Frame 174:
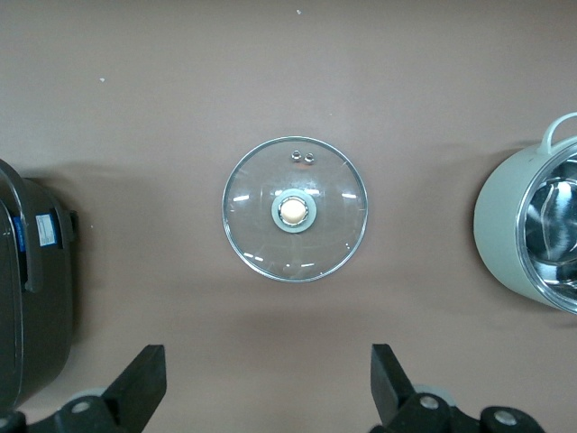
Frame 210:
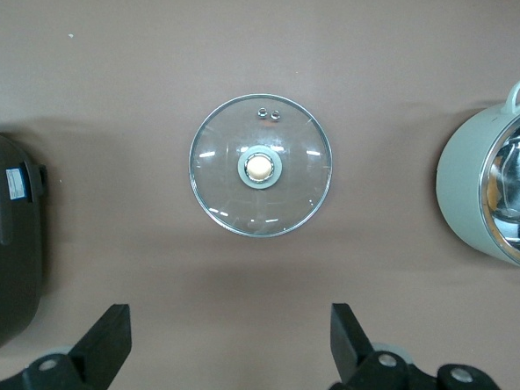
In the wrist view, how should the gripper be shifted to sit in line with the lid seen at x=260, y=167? Right 21 mm / up 54 mm
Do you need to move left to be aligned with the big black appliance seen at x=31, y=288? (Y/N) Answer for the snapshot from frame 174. Y
